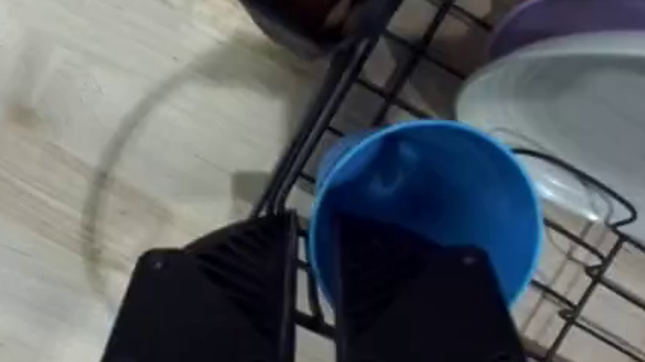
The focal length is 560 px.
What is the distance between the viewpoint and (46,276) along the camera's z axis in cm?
28.9

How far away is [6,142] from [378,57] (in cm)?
19.4

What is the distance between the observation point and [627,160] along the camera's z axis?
0.870 ft

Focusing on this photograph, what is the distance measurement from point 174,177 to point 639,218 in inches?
9.57

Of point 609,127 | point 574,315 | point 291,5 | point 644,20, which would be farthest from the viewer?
point 574,315

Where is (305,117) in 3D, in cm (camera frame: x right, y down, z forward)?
(-0.9, -3.3, 28.6)

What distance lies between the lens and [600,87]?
22.4 cm

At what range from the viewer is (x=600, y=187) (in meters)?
0.278

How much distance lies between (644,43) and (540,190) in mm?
148

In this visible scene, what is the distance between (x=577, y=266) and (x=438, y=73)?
0.140 metres

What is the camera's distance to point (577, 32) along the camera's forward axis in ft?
0.632

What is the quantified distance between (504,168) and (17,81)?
23.2cm

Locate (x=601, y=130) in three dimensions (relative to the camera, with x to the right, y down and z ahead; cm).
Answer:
(12.5, -2.3, 25.2)

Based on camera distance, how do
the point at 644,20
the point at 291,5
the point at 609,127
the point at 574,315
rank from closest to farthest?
the point at 644,20, the point at 291,5, the point at 609,127, the point at 574,315

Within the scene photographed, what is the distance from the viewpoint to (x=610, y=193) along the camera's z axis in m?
0.281

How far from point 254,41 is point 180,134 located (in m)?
0.061

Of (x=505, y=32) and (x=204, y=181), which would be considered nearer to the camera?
(x=505, y=32)

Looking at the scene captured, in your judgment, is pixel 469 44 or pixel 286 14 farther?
pixel 469 44

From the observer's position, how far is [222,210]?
0.970 ft

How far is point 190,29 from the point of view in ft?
0.914

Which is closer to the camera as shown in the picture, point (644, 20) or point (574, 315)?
point (644, 20)

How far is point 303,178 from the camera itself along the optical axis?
296 millimetres

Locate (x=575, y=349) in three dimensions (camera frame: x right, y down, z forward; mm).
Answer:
(151, 100, 337)
